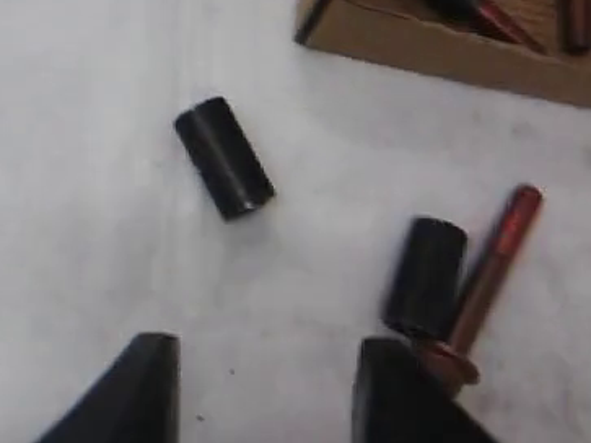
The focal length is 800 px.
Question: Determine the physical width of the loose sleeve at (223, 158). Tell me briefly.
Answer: Around 1.8 cm, I'd say.

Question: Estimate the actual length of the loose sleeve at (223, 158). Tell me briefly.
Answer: 3.6 cm or so.

